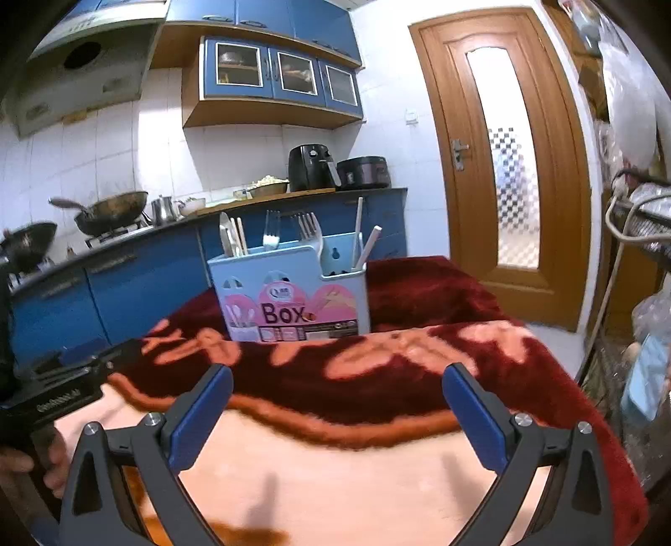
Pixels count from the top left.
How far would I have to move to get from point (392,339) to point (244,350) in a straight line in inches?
roughly 6.7 in
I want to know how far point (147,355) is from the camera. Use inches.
roughly 11.5 in
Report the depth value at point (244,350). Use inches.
roughly 11.3 in
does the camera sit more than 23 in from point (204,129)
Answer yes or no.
yes
